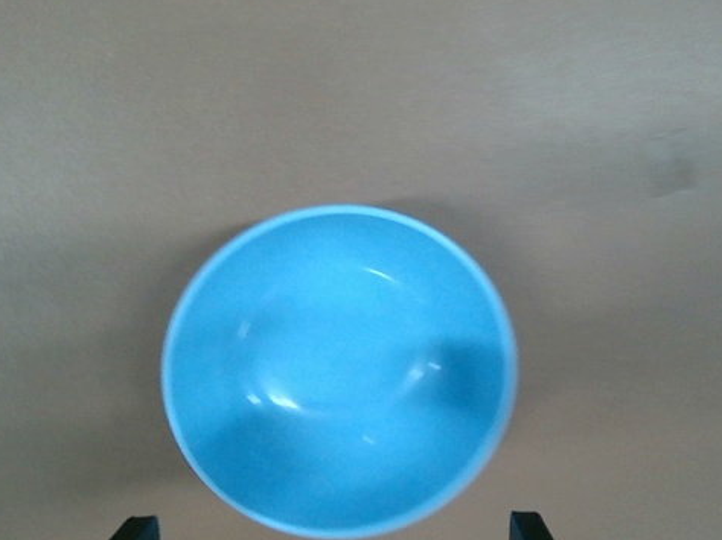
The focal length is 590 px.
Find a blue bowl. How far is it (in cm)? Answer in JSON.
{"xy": [337, 376], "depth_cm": 27.0}
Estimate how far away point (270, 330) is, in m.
0.26
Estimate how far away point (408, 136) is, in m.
0.26
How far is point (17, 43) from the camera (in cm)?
23.7
